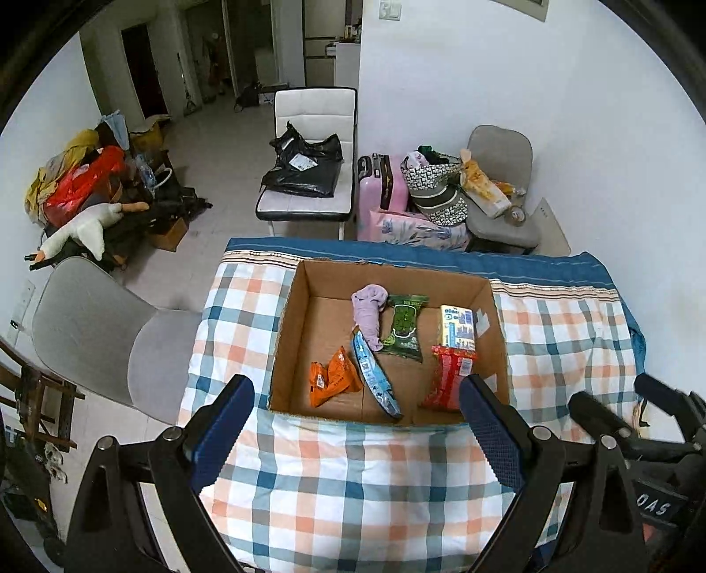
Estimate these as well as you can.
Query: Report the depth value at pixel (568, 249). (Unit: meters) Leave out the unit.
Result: 0.907
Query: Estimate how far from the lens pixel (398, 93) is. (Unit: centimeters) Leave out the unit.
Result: 97.9
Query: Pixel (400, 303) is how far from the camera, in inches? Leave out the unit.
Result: 18.7
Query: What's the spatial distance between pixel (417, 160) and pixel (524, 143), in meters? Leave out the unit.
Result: 0.615
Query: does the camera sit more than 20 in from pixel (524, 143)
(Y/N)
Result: Y
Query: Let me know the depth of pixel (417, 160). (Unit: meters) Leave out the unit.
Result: 1.114
